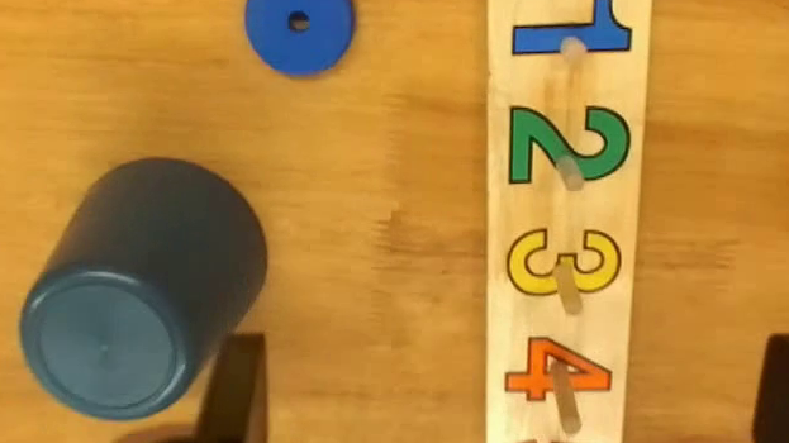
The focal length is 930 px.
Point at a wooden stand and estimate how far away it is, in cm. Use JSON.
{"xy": [514, 212], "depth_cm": 34.5}
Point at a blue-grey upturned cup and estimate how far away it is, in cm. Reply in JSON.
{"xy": [150, 276], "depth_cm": 28.3}
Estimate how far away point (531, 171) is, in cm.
33.9
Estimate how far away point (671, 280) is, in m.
0.353
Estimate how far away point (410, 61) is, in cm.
32.9
